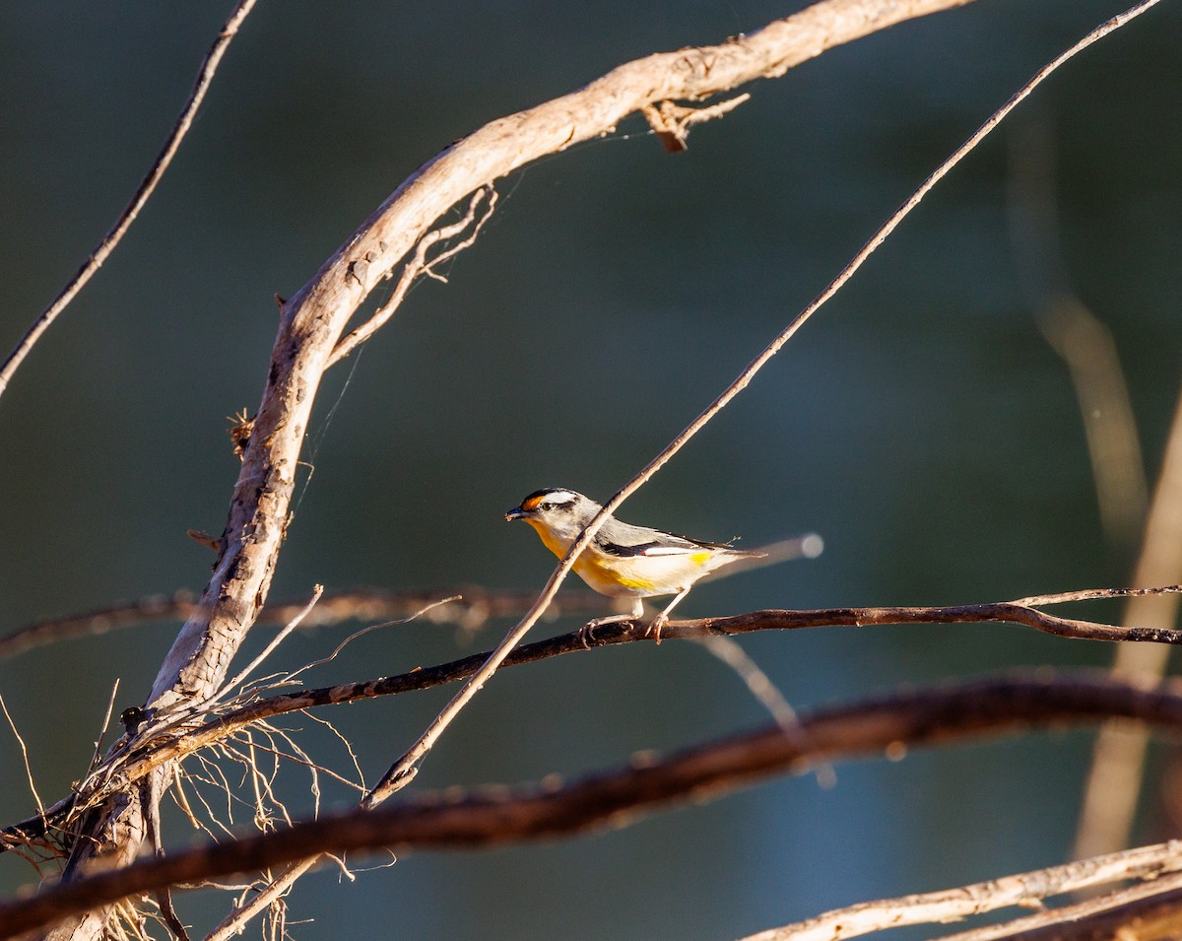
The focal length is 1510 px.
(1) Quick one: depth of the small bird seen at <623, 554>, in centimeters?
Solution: Estimated at 63.6 cm.
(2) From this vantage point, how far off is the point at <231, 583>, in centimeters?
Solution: I'd say 42.1 cm.
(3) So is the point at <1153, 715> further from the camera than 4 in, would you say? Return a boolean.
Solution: true
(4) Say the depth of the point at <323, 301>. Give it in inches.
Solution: The depth is 17.3 in.
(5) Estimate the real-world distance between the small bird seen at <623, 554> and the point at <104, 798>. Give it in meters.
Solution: Somewhere around 0.278 m.
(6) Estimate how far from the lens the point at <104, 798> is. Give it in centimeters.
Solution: The point at <104, 798> sits about 40.4 cm away.
